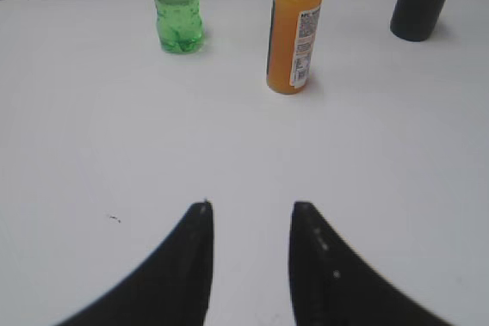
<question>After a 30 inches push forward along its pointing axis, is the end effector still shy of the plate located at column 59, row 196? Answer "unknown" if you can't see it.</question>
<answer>unknown</answer>
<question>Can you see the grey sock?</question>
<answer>no</answer>
